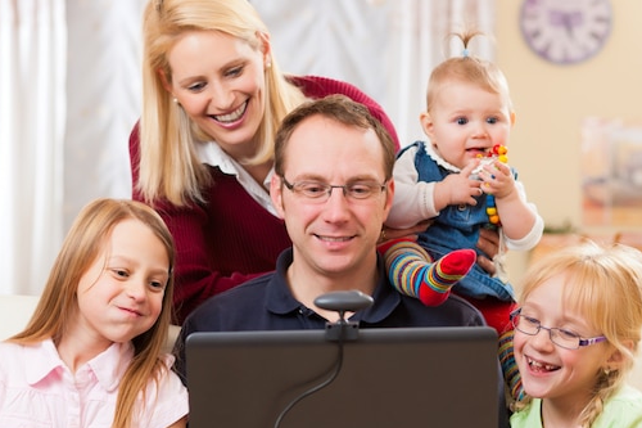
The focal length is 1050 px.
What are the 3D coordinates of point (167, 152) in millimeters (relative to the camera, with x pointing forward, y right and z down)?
(2313, -339, -136)

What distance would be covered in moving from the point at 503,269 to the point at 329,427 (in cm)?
96

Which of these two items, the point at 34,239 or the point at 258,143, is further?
the point at 34,239

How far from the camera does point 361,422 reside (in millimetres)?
1286

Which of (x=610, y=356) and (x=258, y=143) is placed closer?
(x=610, y=356)

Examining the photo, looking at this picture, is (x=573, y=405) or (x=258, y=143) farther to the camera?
(x=258, y=143)

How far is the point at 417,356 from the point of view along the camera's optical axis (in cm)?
130

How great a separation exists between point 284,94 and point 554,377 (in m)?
0.94

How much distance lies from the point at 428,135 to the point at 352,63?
344cm

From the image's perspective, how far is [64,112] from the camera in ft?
17.9

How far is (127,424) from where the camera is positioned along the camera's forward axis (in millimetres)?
1802

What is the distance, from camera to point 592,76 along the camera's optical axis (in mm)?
5638

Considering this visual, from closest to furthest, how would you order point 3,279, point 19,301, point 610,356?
point 610,356, point 19,301, point 3,279

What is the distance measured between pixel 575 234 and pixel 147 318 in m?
3.94

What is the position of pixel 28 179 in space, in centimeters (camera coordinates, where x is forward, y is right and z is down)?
(541, -151, -18)

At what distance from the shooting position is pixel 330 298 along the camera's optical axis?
1242 mm

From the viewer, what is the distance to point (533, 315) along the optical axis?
71.4 inches

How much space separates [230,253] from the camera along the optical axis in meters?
2.49

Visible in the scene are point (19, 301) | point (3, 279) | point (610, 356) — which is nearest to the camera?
point (610, 356)

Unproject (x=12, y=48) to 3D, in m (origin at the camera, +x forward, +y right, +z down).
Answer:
(5.37, -1.58, -0.85)

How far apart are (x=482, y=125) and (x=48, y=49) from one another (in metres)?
3.78

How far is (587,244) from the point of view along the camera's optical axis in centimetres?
193

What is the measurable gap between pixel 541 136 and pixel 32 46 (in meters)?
2.71
